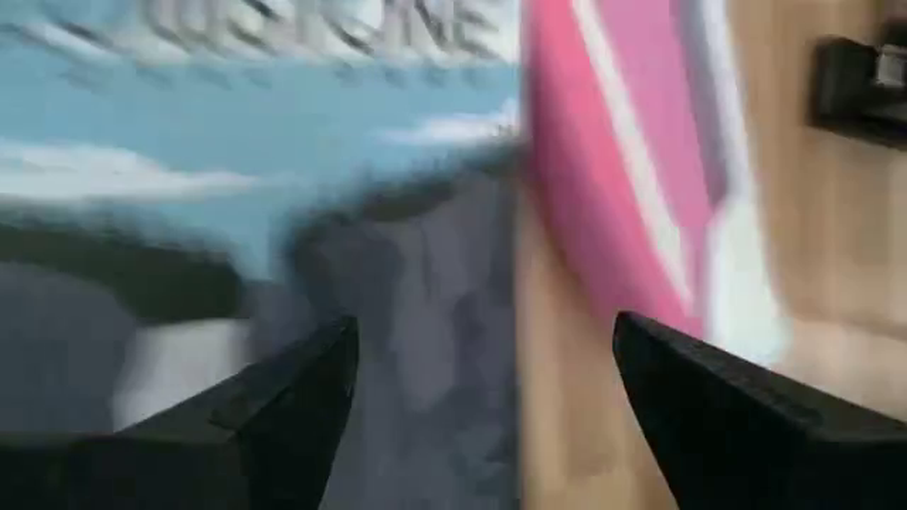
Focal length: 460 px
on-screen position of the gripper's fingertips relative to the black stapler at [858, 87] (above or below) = Below.
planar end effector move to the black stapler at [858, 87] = Right 17 centimeters, up 5 centimeters.
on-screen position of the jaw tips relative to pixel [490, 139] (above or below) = Below.
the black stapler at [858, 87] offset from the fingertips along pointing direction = 12 centimeters.
